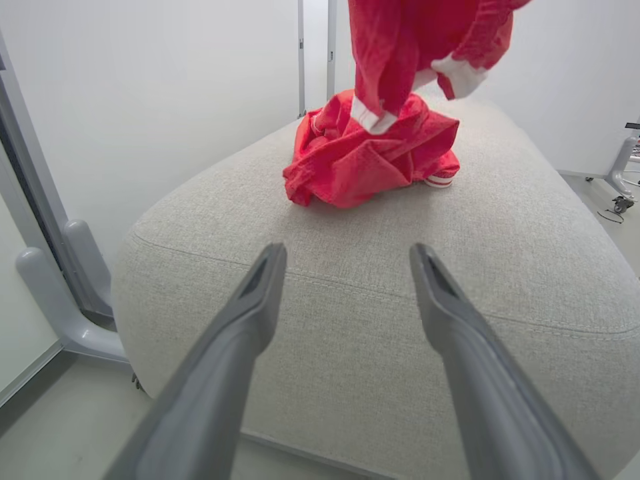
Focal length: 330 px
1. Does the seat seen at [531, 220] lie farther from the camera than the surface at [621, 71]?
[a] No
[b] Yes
a
